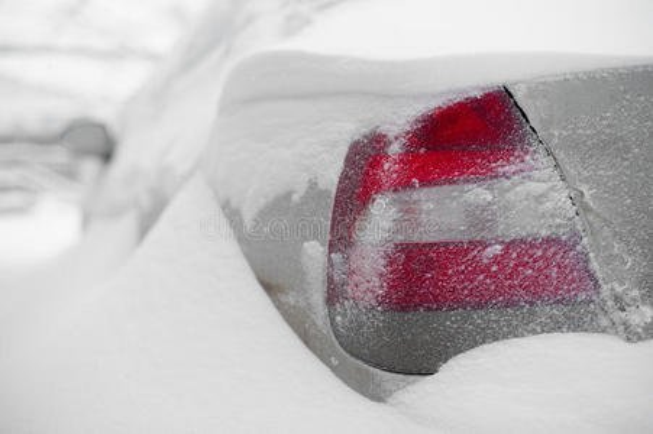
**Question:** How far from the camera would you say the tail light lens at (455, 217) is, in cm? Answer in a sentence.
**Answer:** Along the camera's viewing axis, the tail light lens at (455, 217) is 60.0 cm out.

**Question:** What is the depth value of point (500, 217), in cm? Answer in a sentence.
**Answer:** From the viewpoint of this photo, point (500, 217) is 59.2 cm away.

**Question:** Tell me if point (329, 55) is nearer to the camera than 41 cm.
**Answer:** no

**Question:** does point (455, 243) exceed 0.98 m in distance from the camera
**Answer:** no

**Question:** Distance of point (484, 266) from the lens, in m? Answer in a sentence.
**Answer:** Point (484, 266) has a depth from the camera of 0.603 m.

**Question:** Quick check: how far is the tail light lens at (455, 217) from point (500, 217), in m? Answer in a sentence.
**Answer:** Between the tail light lens at (455, 217) and point (500, 217), the distance is 0.052 m.

